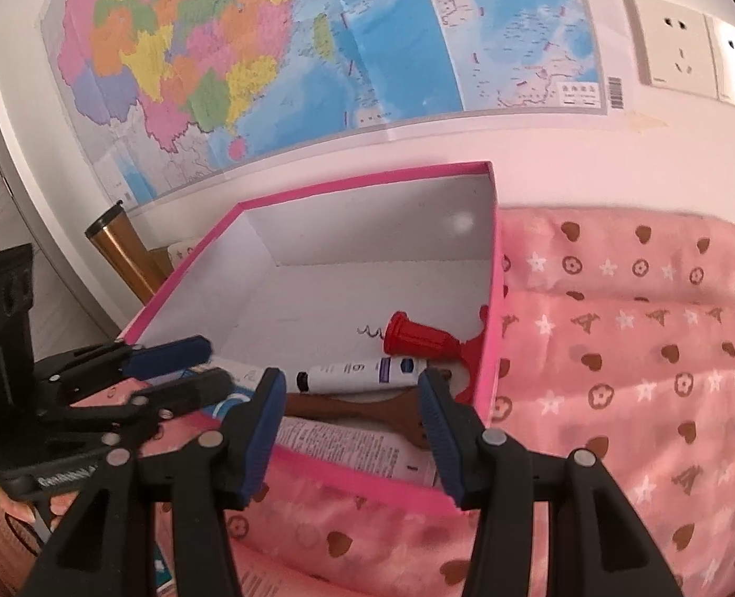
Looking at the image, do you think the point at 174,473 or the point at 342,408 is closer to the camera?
the point at 174,473

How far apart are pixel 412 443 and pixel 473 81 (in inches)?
11.13

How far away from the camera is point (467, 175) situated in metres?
0.246

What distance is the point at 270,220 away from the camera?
364 millimetres

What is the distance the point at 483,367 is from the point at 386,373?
121mm

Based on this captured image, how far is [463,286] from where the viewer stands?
0.293 metres

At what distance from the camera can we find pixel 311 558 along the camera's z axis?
0.160 metres

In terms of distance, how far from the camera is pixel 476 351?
8.81 inches

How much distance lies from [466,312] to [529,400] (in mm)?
99

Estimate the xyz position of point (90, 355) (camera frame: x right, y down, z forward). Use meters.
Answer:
(-0.177, 0.038, 0.149)

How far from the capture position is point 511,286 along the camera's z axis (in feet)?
0.907

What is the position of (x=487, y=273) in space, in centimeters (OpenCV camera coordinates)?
(11.5, -2.4, 29.4)

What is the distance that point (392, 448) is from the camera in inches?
7.63

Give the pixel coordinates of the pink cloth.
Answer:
(625, 386)

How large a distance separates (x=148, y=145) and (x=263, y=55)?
11.49 inches

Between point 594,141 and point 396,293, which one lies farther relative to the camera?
point 396,293

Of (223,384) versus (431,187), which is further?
(431,187)

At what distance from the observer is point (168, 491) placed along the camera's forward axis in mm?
59
